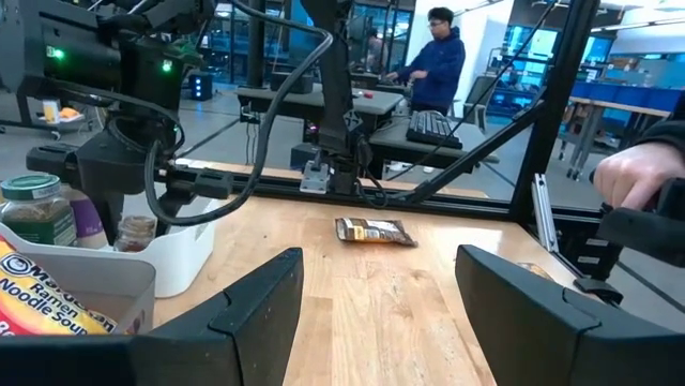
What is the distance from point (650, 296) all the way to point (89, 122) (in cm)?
497.4

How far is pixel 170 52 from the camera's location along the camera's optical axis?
12.66 inches

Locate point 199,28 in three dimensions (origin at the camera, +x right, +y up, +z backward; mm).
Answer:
(-141, 163, -334)

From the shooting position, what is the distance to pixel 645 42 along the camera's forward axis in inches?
159.73

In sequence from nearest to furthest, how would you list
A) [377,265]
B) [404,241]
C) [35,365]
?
[35,365] < [377,265] < [404,241]

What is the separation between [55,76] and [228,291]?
312 millimetres

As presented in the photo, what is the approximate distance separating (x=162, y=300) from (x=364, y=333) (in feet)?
0.711

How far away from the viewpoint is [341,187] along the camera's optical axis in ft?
2.204

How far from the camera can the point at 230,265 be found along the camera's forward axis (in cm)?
44.1

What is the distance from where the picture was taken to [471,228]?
24.92 inches

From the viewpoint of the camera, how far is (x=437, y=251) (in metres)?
0.538

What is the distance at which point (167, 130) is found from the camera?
0.334 metres

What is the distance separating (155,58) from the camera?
0.313 meters

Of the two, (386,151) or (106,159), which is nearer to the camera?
(106,159)

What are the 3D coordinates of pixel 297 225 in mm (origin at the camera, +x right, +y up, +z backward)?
(-78, -47, -564)

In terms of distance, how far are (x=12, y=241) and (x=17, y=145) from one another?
376.5 centimetres

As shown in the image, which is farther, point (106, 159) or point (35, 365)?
point (106, 159)

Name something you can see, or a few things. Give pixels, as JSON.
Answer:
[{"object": "dark blue hoodie", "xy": [435, 59]}]
